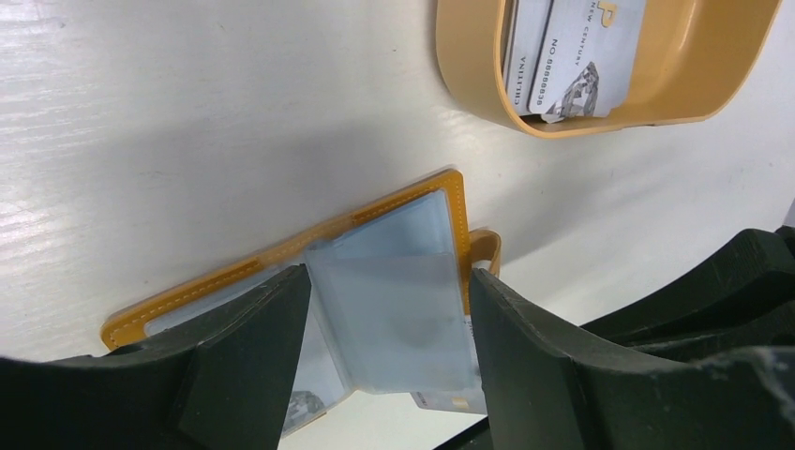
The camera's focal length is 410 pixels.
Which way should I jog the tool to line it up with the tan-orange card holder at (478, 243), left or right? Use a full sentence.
The tan-orange card holder at (478, 243) lies to the gripper's right.
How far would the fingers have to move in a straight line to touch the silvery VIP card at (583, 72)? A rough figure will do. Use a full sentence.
The distance from the fingertips to the silvery VIP card at (583, 72) is 12 cm.
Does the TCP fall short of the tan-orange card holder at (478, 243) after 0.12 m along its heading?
No.
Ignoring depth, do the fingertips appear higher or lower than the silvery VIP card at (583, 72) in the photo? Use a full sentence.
The fingertips are lower in the photo.
